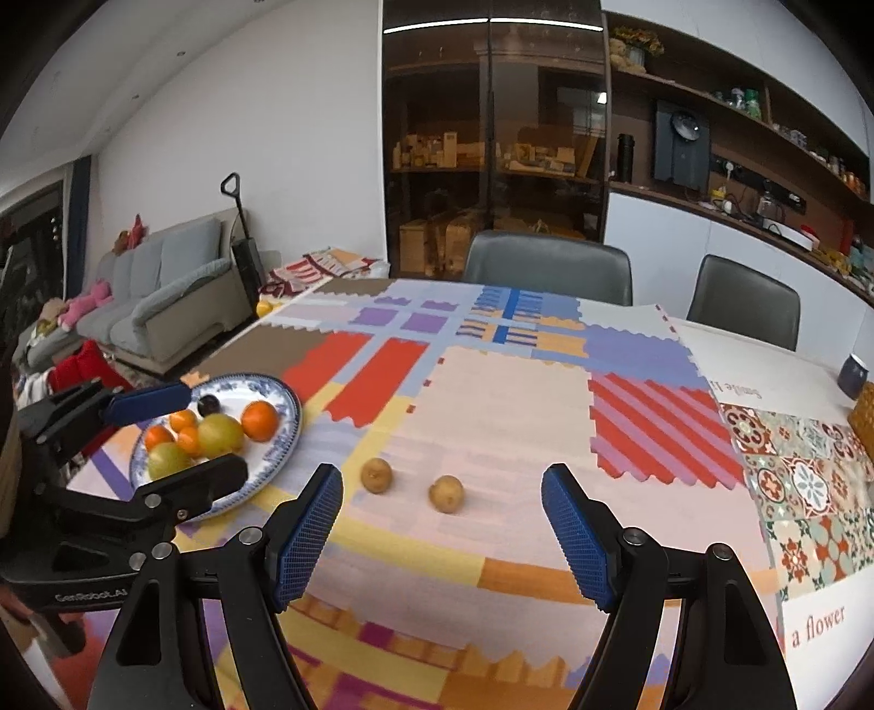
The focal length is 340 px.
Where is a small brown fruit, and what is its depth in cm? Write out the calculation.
Position in the image: (447, 491)
Opposite edges: (434, 481), (460, 507)
Size in the image = √((460 - 434)² + (507 - 481)²) = 37 px
Actual size ≈ 2.7 cm
Distance = focal length × actual size / size in the image = 340 × 2.7 / 37 = 24.8 cm
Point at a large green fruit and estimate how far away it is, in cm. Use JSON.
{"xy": [219, 432], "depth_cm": 24.9}
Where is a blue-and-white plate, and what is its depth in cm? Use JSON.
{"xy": [235, 390], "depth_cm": 35.6}
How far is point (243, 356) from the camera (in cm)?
44.1
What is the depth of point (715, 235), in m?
0.786
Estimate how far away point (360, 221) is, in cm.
157.8
